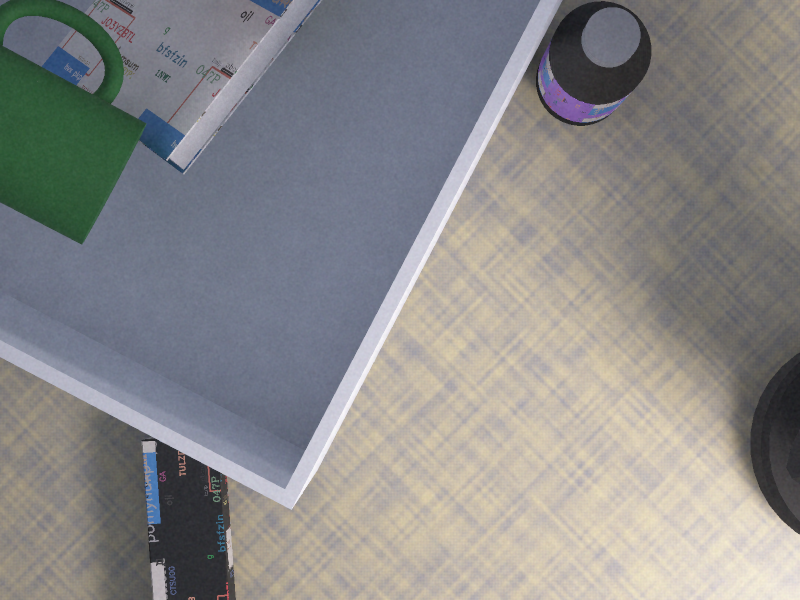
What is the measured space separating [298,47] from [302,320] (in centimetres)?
17.1

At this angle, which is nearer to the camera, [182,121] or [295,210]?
[182,121]

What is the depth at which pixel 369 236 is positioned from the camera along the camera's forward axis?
36.07 inches

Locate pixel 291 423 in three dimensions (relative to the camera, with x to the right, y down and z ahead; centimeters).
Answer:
(-6.8, 7.7, 91.3)

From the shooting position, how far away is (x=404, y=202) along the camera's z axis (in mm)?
917

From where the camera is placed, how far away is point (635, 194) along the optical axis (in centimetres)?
92.0

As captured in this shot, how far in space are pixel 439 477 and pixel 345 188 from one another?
0.190 meters

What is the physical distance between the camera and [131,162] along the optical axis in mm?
918

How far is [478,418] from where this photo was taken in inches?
36.06

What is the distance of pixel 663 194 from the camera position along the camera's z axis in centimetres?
92.0

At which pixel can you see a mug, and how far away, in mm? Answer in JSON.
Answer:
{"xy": [61, 129], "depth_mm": 716}

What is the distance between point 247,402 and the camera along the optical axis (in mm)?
913

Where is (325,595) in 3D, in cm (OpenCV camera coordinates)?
(-4.6, 18.4, 91.3)

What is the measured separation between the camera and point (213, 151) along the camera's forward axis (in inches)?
36.14

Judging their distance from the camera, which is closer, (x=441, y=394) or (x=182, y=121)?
(x=182, y=121)

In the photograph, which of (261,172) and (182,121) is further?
(261,172)

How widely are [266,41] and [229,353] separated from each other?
8.91 inches

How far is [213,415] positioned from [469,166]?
240 mm
